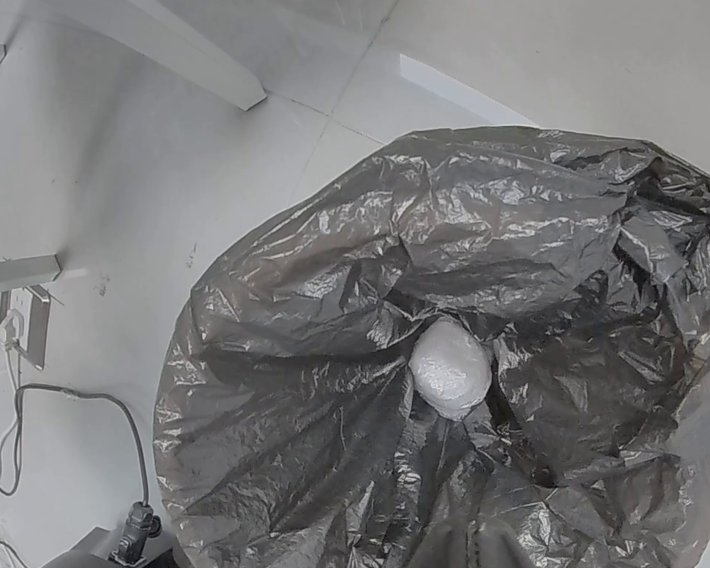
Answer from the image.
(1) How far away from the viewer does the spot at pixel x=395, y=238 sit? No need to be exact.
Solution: 101 millimeters
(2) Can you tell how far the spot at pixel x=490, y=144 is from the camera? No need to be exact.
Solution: 99 millimeters
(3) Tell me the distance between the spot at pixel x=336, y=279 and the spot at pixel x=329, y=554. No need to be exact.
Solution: 135 millimeters
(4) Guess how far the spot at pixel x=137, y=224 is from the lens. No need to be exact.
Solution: 409 millimeters
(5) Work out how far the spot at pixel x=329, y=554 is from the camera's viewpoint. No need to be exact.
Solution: 157 millimeters
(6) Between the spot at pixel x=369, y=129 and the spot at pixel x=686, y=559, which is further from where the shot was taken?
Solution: the spot at pixel x=369, y=129
